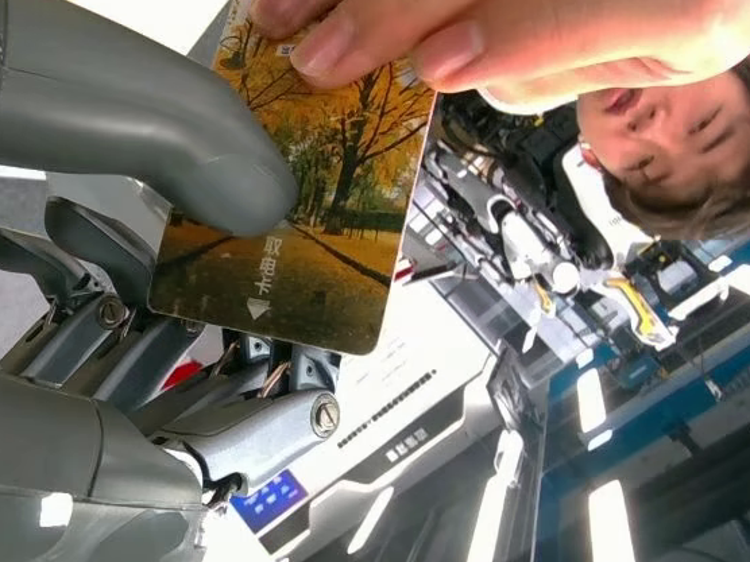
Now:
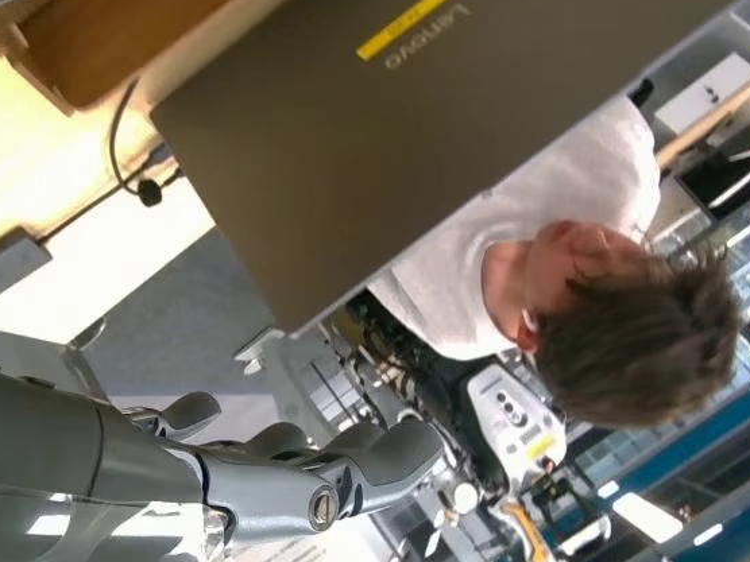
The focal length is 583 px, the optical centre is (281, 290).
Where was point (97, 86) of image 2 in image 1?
out of view
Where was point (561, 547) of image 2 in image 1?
[672, 314]
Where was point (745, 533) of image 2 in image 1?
out of view
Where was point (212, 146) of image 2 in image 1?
out of view
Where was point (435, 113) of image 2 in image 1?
out of view
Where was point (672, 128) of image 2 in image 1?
out of view
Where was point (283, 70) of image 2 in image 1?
out of view
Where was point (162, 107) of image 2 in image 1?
out of view
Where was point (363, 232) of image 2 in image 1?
out of view
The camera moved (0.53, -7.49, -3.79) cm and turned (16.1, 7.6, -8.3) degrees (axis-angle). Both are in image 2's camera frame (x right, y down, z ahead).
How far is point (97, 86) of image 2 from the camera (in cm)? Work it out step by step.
Match in image 1: out of view, so can't triangulate
Estimated depth ≈ 22.5 cm
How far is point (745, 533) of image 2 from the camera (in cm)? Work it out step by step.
Match in image 1: out of view, so can't triangulate
Estimated depth ≈ 242.3 cm
